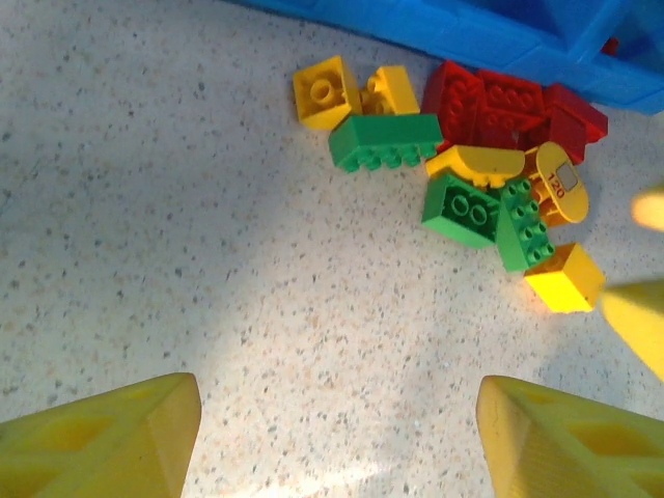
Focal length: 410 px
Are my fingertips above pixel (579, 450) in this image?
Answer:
Yes.
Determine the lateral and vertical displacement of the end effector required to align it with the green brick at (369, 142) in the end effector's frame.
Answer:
Right 0.017 m, then up 0.023 m.
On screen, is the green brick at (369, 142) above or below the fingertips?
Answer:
Above.
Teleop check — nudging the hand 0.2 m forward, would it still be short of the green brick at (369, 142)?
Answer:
No.
